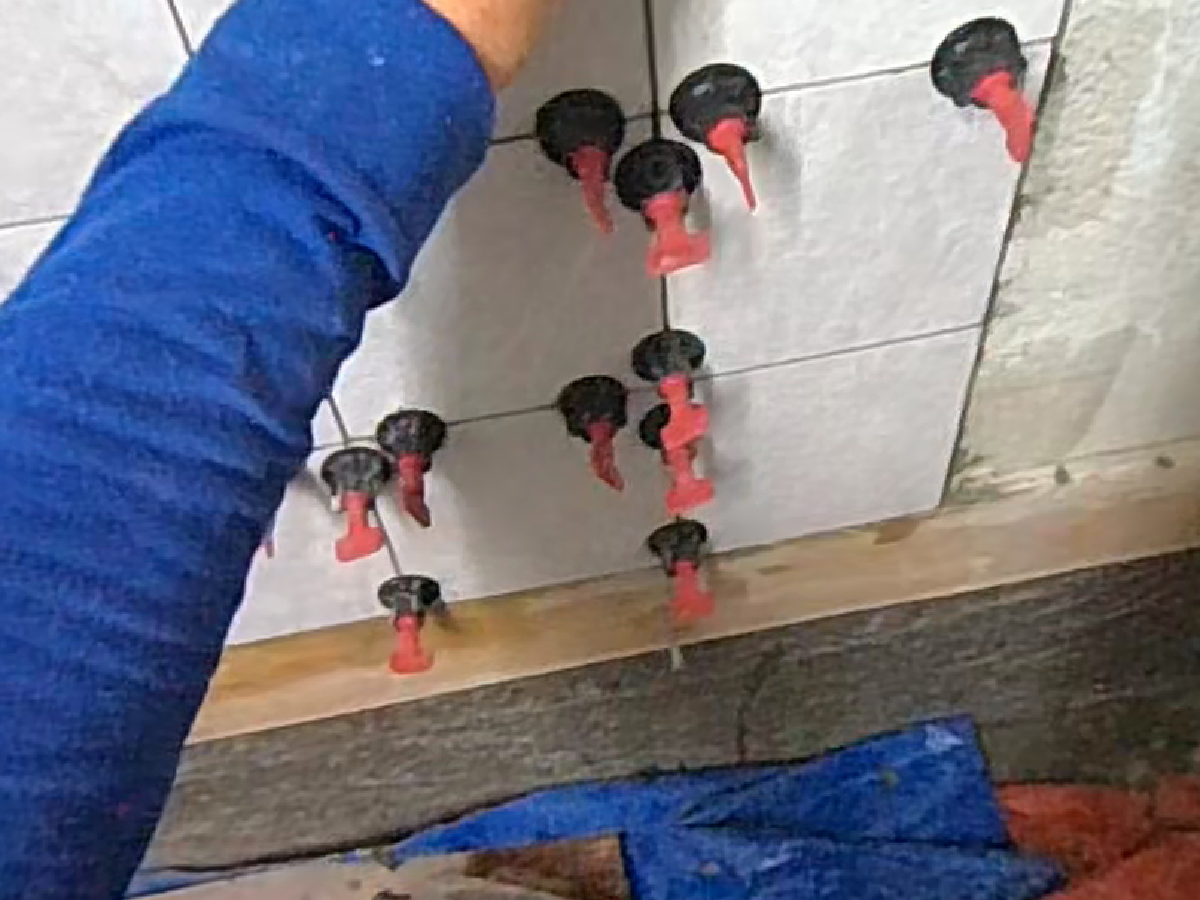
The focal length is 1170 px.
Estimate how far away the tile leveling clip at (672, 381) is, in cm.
51.6
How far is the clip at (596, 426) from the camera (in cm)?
53.2
